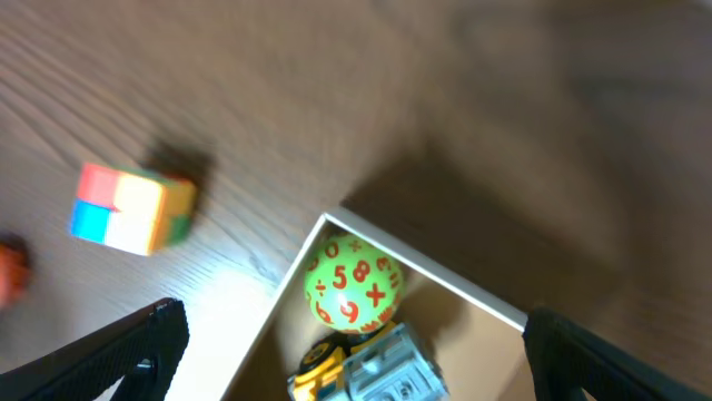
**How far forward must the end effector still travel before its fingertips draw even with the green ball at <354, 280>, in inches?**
Around 4 inches forward.

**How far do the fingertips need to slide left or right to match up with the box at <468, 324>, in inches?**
Probably 3 inches right.

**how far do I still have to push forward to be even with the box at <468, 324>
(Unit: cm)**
The box at <468, 324>: 14 centimetres.

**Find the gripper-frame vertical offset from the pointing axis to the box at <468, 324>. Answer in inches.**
Move 5 inches down.

